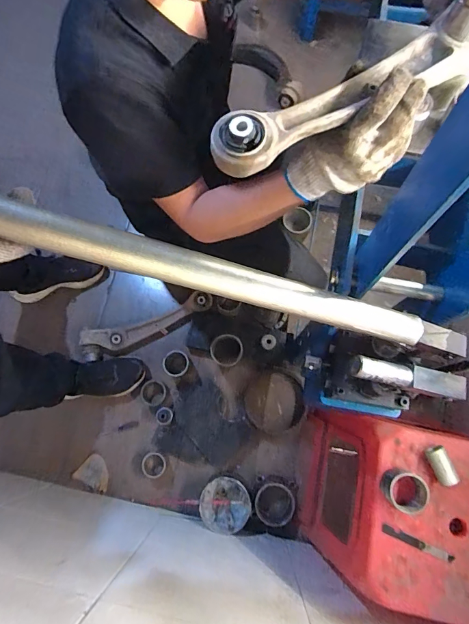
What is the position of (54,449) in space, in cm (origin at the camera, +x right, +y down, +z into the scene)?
(-47.8, 36.6, 101.4)

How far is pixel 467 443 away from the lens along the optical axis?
638mm

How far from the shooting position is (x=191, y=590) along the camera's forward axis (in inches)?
24.50

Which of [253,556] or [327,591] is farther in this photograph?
[253,556]

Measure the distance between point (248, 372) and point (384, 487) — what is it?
20.92 inches

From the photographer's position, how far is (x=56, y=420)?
103.3 centimetres

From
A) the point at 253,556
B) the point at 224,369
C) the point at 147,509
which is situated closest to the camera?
the point at 253,556

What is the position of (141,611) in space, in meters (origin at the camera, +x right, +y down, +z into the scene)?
(-0.128, 0.413, 0.526)

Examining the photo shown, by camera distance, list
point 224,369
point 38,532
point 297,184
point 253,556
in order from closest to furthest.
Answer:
point 297,184 → point 38,532 → point 253,556 → point 224,369

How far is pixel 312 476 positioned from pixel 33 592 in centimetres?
63.2

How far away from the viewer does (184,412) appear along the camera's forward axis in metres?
1.020

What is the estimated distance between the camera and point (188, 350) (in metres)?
1.072

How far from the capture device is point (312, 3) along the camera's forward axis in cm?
126.0

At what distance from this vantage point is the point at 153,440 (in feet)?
3.255

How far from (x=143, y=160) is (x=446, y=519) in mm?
733

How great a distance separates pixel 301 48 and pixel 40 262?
114.8 centimetres

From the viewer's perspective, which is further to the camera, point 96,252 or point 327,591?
point 327,591

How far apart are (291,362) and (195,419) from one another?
299 mm

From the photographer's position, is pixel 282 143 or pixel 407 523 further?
pixel 407 523

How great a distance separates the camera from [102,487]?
0.960 m

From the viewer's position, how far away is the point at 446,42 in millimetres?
409

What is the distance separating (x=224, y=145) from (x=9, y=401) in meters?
0.680

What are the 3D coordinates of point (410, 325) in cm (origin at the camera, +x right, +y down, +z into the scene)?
(18.3, 1.4, 39.8)
